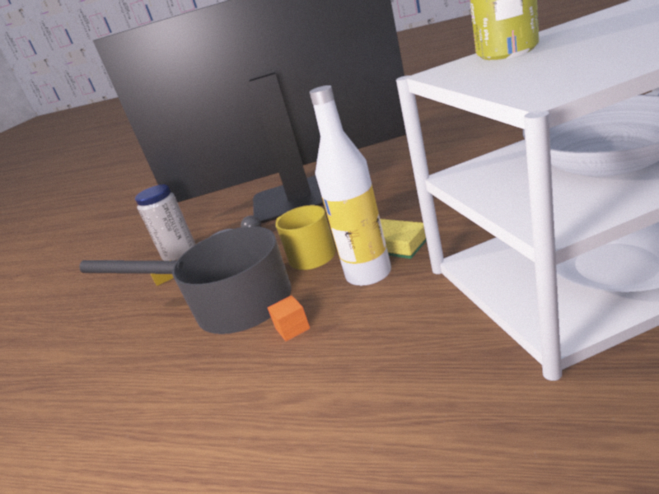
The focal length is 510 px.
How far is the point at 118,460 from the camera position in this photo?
24.45 inches

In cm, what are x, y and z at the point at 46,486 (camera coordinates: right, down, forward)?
(-33.8, 28.6, 61.5)

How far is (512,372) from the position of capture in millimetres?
583

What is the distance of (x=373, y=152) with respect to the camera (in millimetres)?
1316

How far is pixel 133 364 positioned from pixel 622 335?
2.185 ft

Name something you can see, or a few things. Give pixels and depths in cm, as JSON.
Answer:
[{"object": "sponge", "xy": [403, 237], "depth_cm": 84.2}, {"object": "mug", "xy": [306, 240], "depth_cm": 86.8}, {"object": "monitor", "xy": [253, 91], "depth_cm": 103.6}, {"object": "pot", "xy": [216, 263], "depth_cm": 90.1}]

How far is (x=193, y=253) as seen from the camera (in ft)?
2.850

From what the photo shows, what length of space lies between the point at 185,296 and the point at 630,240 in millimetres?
639

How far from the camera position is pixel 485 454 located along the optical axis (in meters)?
0.504

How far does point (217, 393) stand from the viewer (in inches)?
26.76

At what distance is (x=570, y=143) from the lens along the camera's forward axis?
66.7 centimetres

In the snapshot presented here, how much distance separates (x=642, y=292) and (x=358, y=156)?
1.304 ft

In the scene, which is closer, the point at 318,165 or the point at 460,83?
the point at 460,83

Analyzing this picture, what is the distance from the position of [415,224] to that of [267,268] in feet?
0.874

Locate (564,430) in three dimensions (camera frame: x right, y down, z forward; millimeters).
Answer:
(230, 179, 504)

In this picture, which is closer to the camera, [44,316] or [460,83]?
[460,83]

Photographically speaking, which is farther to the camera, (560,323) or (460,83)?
(560,323)

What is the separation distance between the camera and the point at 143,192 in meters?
1.030
